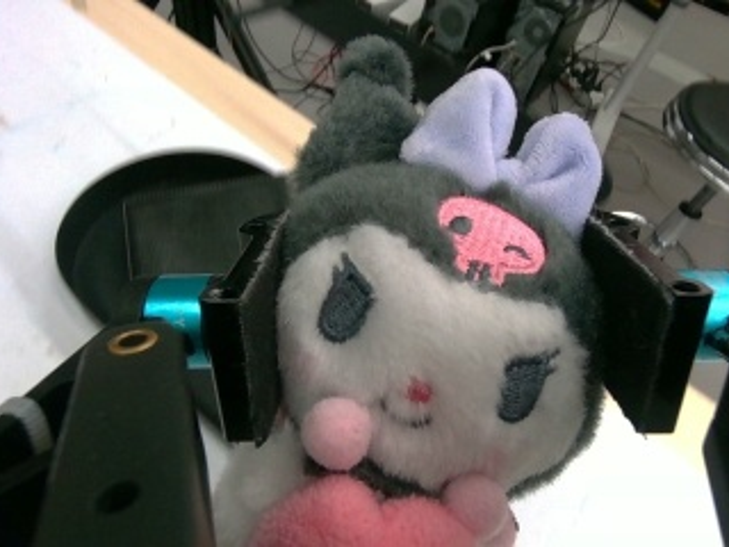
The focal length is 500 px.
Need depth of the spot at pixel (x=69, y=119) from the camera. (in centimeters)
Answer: 41.1 centimetres
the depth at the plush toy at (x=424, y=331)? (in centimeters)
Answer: 8.0 centimetres
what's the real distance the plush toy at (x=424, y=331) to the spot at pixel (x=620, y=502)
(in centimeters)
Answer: 28.9 centimetres
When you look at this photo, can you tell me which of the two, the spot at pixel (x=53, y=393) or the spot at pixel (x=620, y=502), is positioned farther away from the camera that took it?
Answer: the spot at pixel (x=620, y=502)
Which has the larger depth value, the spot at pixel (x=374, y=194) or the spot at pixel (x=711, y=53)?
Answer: the spot at pixel (x=711, y=53)
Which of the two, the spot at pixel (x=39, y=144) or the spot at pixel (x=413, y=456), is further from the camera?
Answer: the spot at pixel (x=39, y=144)
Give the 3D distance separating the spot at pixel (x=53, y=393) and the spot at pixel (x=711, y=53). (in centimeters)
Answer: 177.8 centimetres
